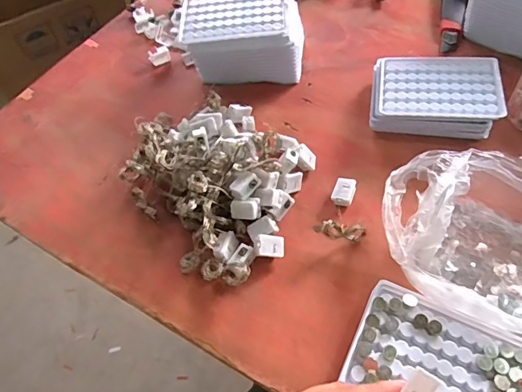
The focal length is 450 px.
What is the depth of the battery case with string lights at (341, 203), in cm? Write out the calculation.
Edges: (341, 177), (341, 238)
Real size ≈ 5.9 cm
Apparent size = 238 - 177 = 61 px
Depth = focal length · real size / apparent size = 450 · 5.9 / 61 = 43.5 cm
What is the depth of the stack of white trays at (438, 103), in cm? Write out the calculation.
Edges: (371, 97), (504, 97)
Real size ≈ 15.3 cm
Apparent size = 504 - 371 = 133 px
Depth = focal length · real size / apparent size = 450 · 15.3 / 133 = 51.8 cm
